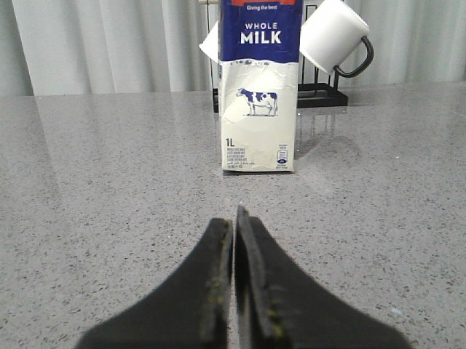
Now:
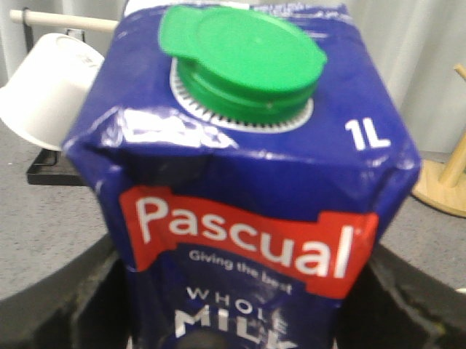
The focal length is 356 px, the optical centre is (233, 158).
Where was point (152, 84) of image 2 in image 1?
out of view
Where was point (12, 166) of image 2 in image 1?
[198, 109]
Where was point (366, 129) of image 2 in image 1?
out of view
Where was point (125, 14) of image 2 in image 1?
out of view
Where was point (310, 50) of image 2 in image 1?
out of view
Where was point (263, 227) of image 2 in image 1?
out of view
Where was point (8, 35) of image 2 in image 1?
[170, 32]
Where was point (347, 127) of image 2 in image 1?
out of view
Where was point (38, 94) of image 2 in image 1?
hidden
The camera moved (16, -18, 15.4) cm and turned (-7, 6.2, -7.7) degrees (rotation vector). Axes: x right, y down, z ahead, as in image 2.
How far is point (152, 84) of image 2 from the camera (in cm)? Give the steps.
Match in image 1: out of view, so can't triangulate
Depth by eye ~ 6.8 cm
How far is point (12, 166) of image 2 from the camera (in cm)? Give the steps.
Match in image 1: (198, 109)
Lens distortion: small
With the camera's turn undone = (198, 109) rotated by (7, -6.2, 7.7) degrees = (167, 55)
Shift in x = 167 - 12 = 155 px
Pixels from centre = 167 - 233 = -66 px
Depth = (focal length * move right - pixels from centre * move ahead) / shift = (356 * 16 - (-66) * 15.4) / 155 = (5696 - (-1016.4)) / 155 = 6712.4 / 155 = 43.3 cm
